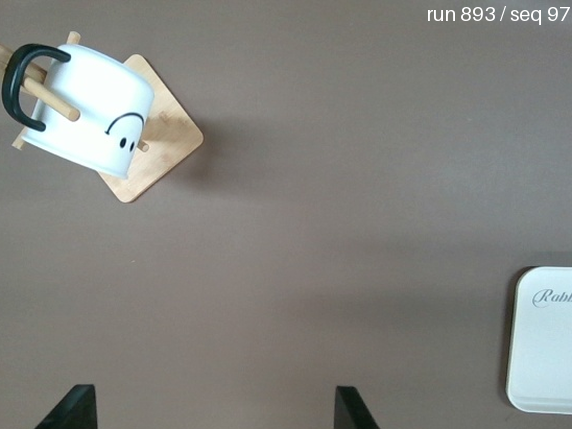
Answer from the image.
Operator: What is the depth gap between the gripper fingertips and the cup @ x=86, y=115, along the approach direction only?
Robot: Estimated 155 millimeters.
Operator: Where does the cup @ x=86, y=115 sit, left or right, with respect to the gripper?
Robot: Left!
